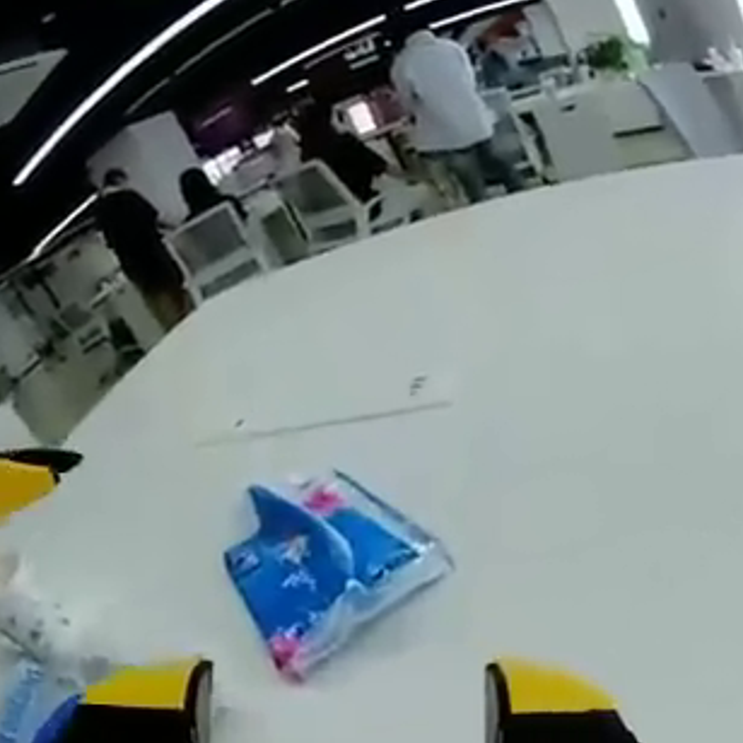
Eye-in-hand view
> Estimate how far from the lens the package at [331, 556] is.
Close to 28.0 centimeters.
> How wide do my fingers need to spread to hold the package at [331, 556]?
Approximately 10.8 centimeters.
